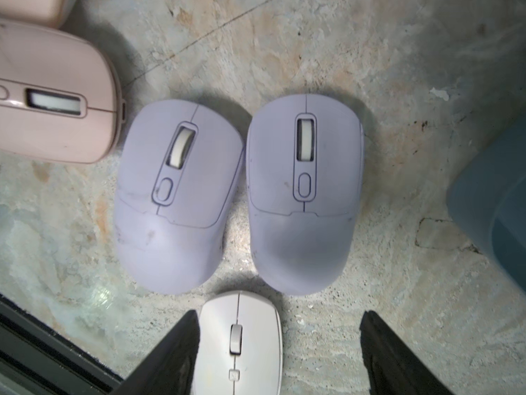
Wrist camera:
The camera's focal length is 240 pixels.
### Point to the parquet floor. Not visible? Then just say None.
None

### Locate a pink mouse with one point. Not visible? Then just say None.
(26, 89)

